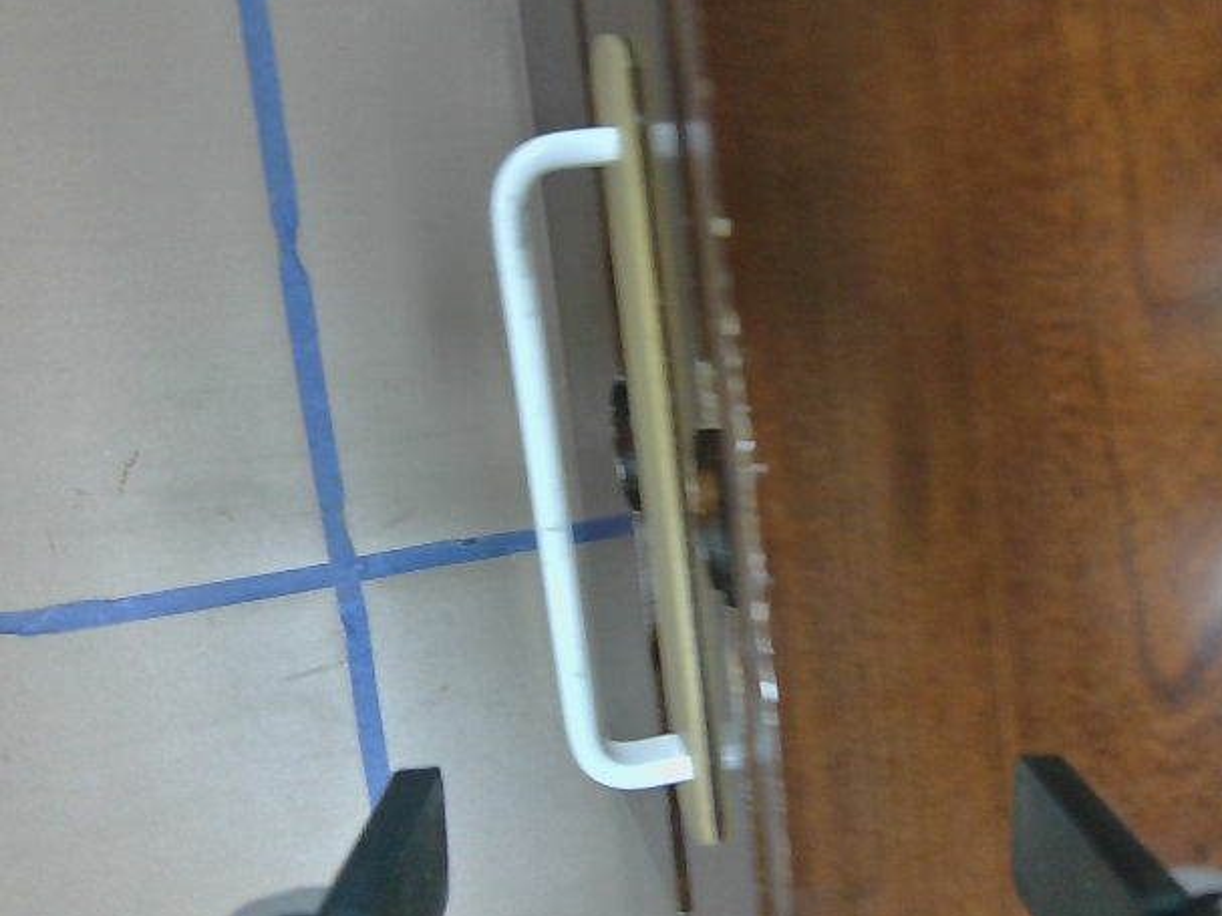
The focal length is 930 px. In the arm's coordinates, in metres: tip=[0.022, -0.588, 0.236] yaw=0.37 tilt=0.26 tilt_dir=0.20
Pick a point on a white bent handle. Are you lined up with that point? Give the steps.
White bent handle: at (655, 761)
Going straight down, the gripper lands at: (535, 503)
Gap right in the image ≈ 0.007 m
Gap up in the image ≈ -0.036 m
Image right, in the arm's axes = (cos(yaw), sin(yaw)) = (cos(0.37), sin(0.37)) = (0.932, 0.362)
Image up, in the arm's axes = (-sin(yaw), cos(yaw)) = (-0.362, 0.932)
Move = gap right × image right + gap up × image up = 0.007 × (0.932, 0.362) + (-0.036) × (-0.362, 0.932) = (0.020, -0.031) m
New position = tip + move = (0.022, -0.588) + (0.020, -0.031) = (0.042, -0.619) m
Length of the move = √(0.020² + (-0.031)²) = 0.037 m
Lined up (within 0.02 m)? 0.037 ≥ 0.02, so no
